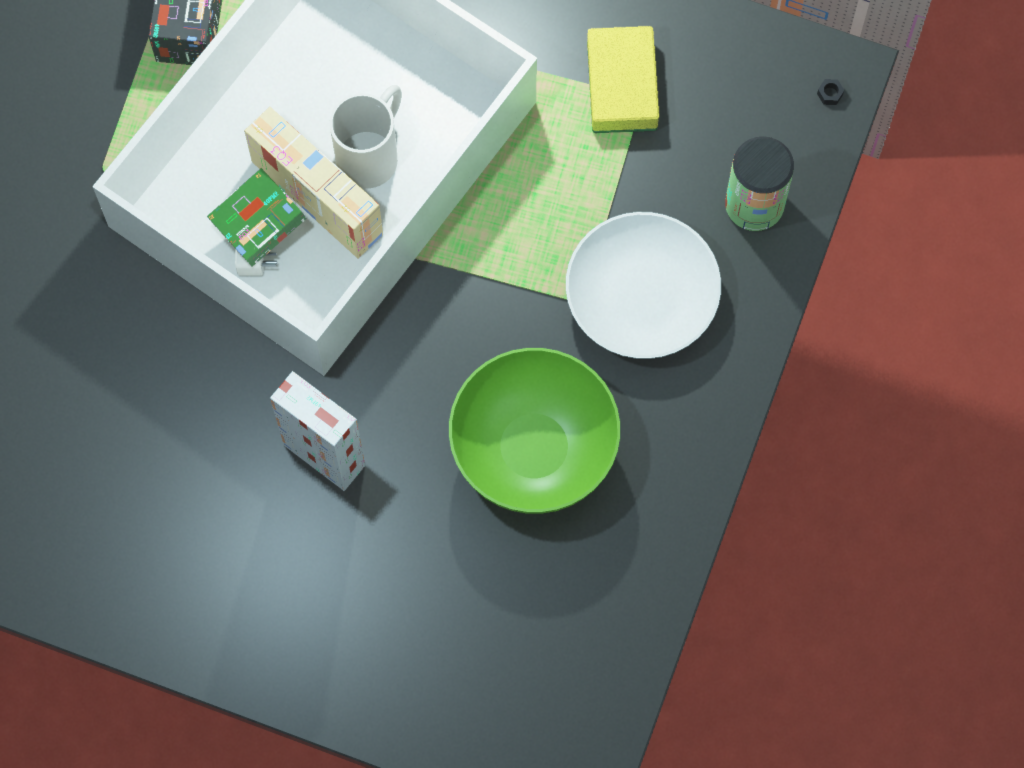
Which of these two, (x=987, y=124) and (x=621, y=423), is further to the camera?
(x=987, y=124)

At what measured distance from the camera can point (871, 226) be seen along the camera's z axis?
4038mm

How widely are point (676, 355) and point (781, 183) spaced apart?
22.4cm

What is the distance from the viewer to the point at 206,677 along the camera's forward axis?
289.8 cm

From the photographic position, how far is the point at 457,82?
122.00 inches

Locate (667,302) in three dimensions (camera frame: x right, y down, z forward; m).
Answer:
(0.171, -0.090, 3.017)

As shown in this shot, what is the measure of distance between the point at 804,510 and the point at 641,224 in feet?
3.247

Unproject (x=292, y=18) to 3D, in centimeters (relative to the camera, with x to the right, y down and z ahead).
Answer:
(-25.0, -41.7, 312.3)

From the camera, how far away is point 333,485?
2.961m

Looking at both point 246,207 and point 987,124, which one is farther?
point 987,124

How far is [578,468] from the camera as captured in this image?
2956 mm

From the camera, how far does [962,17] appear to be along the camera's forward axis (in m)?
4.140

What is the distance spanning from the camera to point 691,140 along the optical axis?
10.115ft

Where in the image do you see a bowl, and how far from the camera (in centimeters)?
(534, 430), 297.6 centimeters

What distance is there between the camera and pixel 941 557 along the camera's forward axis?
388.6 centimetres

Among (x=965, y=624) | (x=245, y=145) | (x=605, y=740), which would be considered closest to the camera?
(x=605, y=740)

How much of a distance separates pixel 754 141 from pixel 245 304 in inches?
22.67

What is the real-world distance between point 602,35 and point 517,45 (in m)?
0.137
